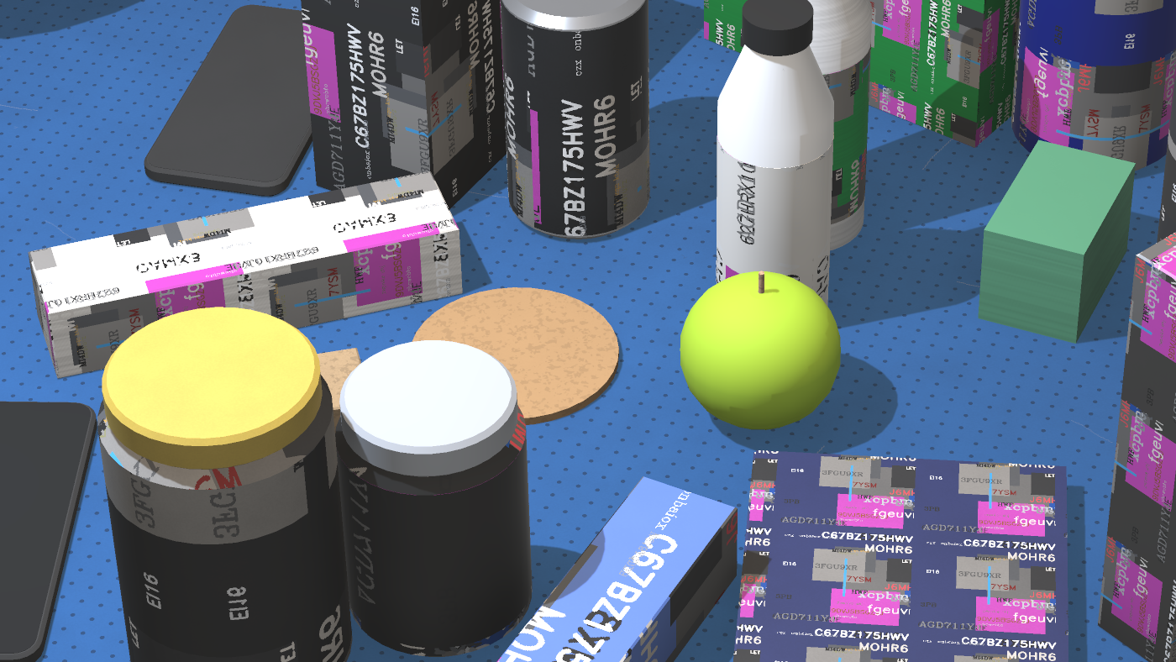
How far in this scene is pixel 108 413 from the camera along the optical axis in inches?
49.61

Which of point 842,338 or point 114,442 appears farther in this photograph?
point 842,338

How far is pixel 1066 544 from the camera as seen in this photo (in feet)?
4.545

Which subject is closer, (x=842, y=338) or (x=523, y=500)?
(x=523, y=500)

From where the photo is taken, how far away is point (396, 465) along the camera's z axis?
1.293 meters

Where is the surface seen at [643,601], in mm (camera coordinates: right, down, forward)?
(21, 105, 1325)

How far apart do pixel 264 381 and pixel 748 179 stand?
28.5 centimetres

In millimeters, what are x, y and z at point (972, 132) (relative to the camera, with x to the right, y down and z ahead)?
(182, -94, 1617)

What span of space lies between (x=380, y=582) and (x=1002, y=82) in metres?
0.454

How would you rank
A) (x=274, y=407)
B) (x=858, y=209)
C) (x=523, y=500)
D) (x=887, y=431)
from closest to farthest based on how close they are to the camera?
(x=274, y=407)
(x=523, y=500)
(x=887, y=431)
(x=858, y=209)

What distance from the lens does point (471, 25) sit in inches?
61.14

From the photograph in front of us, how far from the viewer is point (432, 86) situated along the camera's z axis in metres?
1.537

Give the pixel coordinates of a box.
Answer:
[251,266]

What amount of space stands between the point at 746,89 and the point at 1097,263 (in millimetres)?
185

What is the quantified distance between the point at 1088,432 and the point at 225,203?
0.421m

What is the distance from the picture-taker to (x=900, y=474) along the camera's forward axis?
1.421 m

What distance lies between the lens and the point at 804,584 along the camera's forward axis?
1.370 m

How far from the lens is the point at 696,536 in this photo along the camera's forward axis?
1.353 metres
